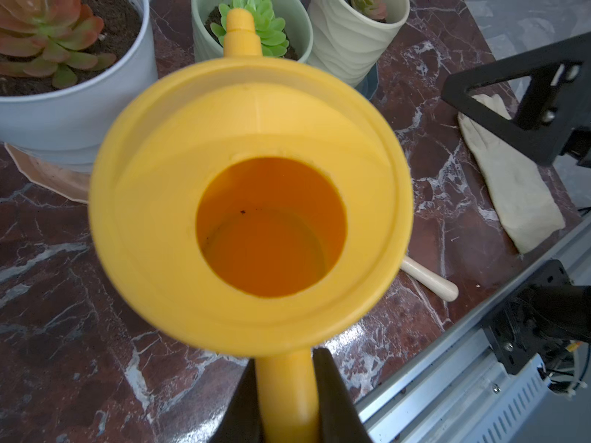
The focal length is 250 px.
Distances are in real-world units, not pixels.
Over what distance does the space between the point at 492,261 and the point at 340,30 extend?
1.169 ft

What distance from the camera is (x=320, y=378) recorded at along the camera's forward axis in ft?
0.205

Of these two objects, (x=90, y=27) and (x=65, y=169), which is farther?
(x=65, y=169)

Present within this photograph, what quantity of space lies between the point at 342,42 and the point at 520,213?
0.378m

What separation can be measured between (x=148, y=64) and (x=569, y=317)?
1.615 ft

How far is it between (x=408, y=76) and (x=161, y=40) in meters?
0.359

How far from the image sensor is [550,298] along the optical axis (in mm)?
326

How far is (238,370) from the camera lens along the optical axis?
0.225 m

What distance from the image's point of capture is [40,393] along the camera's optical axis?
0.586 feet

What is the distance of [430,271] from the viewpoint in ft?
1.068

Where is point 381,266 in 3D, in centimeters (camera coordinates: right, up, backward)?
(2.1, -1.1, -6.2)

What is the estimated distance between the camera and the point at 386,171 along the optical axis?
2.81 inches

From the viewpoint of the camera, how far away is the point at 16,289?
0.614ft

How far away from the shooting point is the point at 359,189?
0.070 m

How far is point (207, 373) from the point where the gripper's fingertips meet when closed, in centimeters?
16.2

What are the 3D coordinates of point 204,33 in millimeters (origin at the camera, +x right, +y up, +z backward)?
(-69, 133, -186)

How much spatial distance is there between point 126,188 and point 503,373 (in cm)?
44.3

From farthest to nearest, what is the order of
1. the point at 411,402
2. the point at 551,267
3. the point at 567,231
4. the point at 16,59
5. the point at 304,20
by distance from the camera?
the point at 567,231 → the point at 551,267 → the point at 411,402 → the point at 304,20 → the point at 16,59

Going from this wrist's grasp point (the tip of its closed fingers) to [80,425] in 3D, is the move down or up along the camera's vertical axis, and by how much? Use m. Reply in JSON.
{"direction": "down", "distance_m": 0.093}

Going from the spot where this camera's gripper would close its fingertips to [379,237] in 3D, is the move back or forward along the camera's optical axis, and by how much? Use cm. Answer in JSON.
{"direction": "back", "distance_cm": 3.0}

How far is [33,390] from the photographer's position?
178 mm

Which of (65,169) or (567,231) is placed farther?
(567,231)

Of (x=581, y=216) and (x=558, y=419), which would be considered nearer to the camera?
(x=558, y=419)

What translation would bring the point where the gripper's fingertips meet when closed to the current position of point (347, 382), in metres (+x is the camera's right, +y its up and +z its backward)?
(0.055, -0.104, -0.160)

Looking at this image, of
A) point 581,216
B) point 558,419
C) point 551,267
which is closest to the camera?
point 558,419

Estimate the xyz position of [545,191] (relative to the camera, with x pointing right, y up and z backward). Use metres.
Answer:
(0.429, 0.048, -0.434)

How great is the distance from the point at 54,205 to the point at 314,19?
1.005 feet
